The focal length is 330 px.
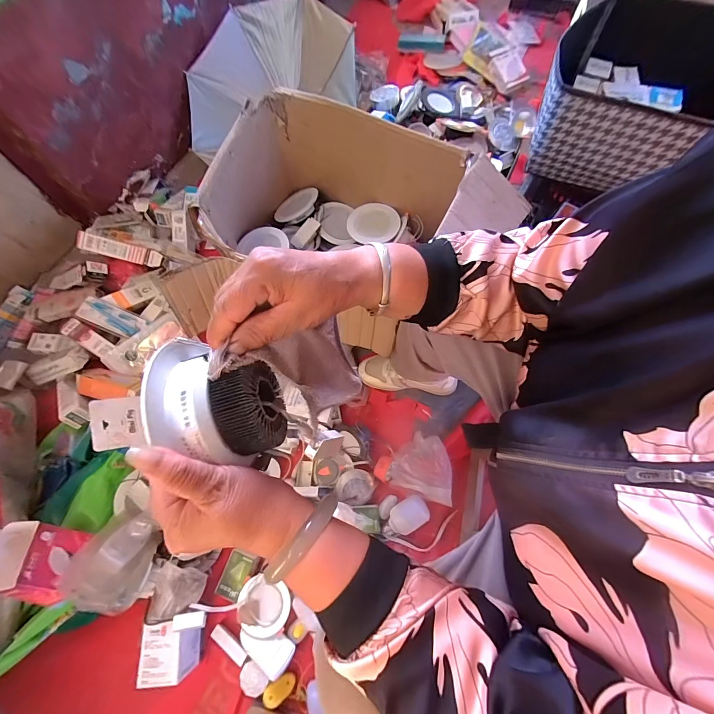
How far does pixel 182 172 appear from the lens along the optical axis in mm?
1253

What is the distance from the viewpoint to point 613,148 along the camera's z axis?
61.6 cm

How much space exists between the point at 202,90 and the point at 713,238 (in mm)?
1543

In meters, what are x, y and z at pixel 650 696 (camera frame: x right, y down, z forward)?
(0.125, 0.145, 0.142)

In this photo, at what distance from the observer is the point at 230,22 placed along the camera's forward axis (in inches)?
45.33

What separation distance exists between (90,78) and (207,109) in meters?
0.384

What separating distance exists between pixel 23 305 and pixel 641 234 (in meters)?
1.394

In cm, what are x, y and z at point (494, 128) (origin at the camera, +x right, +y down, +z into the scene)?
(32.6, -54.0, 78.5)

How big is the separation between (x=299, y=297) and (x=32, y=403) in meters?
0.985

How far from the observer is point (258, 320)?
24.1 centimetres

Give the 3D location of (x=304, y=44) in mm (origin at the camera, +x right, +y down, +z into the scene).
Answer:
(-181, -1082, 1150)

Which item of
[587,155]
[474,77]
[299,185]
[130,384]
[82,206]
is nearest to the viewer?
[587,155]

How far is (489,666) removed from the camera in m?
0.220

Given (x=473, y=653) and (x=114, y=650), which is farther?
(x=114, y=650)

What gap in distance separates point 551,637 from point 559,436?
0.413ft

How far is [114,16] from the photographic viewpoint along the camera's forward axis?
0.912m

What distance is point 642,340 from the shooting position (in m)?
0.197

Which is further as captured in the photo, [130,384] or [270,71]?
[270,71]

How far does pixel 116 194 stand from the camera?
1077mm

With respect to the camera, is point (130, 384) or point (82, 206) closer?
point (130, 384)

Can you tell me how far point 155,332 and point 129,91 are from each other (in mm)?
784

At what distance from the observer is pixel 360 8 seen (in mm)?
1703

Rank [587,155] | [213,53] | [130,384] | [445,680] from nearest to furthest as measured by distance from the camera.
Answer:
[445,680] → [587,155] → [130,384] → [213,53]
